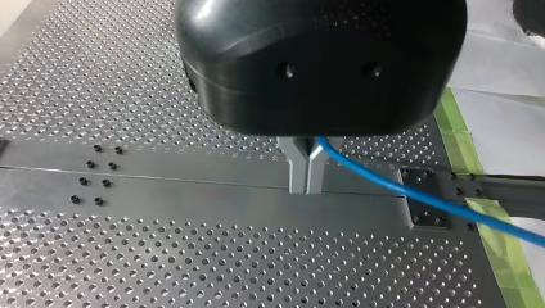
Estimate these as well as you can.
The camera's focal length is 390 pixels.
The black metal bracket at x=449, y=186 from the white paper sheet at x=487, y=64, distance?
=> Around 38.3 cm
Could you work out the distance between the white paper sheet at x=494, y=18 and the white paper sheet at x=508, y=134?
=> Around 44.3 cm
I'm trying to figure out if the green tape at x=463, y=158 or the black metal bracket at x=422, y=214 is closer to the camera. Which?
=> The black metal bracket
